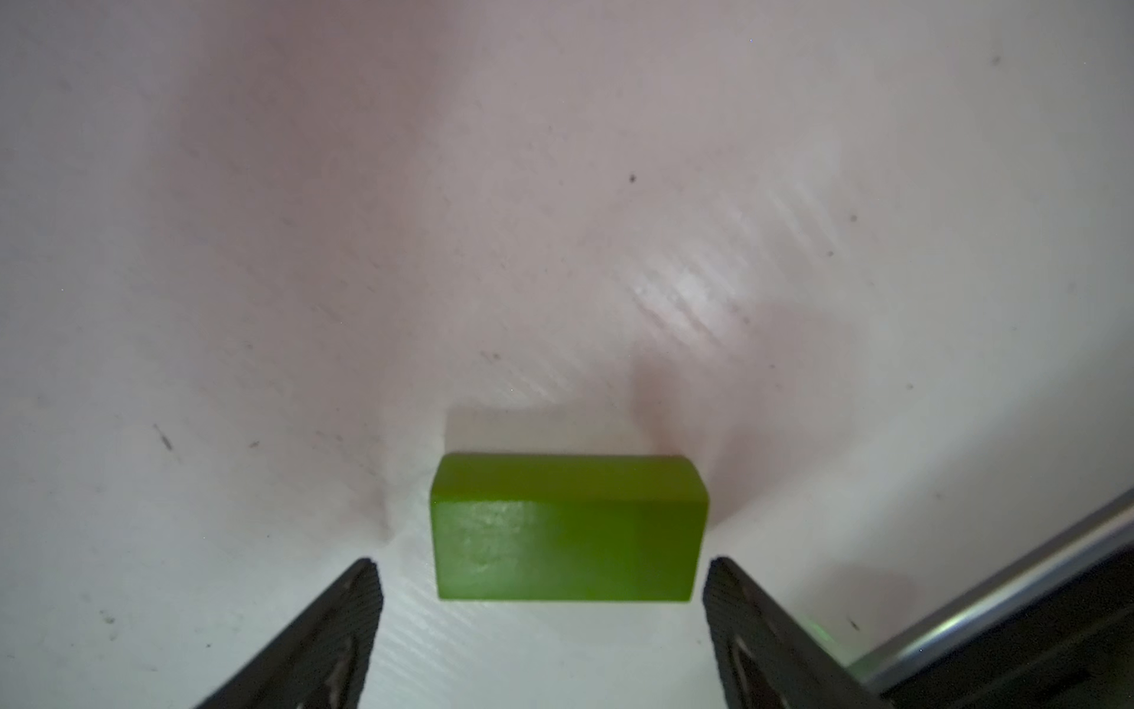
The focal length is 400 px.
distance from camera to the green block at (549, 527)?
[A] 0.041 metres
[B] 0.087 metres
[B] 0.087 metres
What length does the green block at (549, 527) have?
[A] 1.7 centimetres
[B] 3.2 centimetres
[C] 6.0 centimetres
[C] 6.0 centimetres
